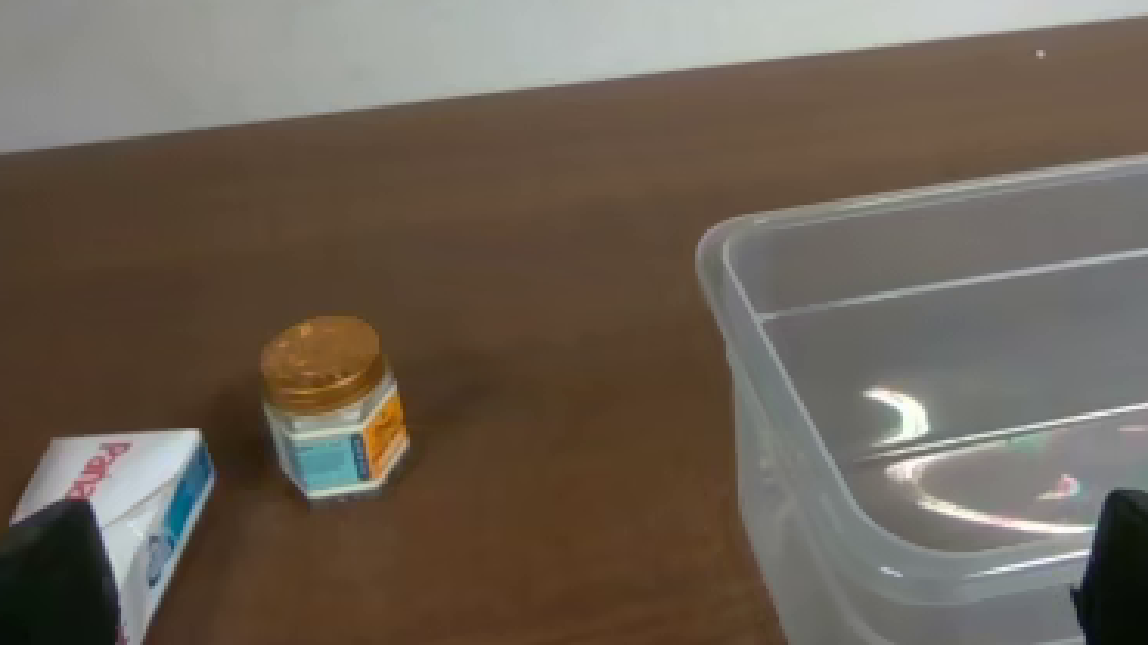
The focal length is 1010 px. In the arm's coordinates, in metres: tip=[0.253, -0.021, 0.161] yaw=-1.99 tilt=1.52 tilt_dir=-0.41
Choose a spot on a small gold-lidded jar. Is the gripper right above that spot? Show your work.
Small gold-lidded jar: at (333, 407)
Spot straight below the gripper: below the picture
Offset right in the picture ≈ -0.095 m
Offset up in the picture ≈ 0.178 m
Picture right, in the arm's axes = (cos(yaw), sin(yaw)) = (cos(-1.99), sin(-1.99)) = (-0.407, -0.913)
Picture up, in the arm's axes = (-sin(yaw), cos(yaw)) = (0.913, -0.407)
Move = offset right * picture right + offset up * picture up = -0.095 * (-0.407, -0.913) + 0.178 * (0.913, -0.407) = (0.201, 0.014) m
Target = tip + move = (0.253, -0.021) + (0.201, 0.014) = (0.454, -0.007) m
Length of the move = sqrt(0.201^2 + 0.014^2) = 0.201 m
Lined up (within 0.02 m)? 0.201 >= 0.02, so no
